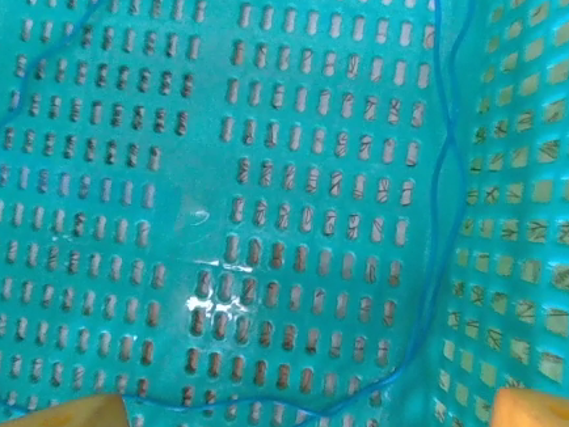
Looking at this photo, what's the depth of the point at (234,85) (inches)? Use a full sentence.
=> The point at (234,85) lies at roughly 7.9 inches from the camera.
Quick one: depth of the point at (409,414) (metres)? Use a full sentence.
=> From the viewpoint of this photo, the point at (409,414) is 0.184 metres away.
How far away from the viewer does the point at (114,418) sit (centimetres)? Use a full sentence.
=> The distance from the camera to the point at (114,418) is 8.9 centimetres.
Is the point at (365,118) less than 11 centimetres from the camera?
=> No.
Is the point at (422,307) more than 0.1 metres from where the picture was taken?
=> Yes.
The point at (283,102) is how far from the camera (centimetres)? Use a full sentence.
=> From the lens, the point at (283,102) is about 19.8 centimetres away.
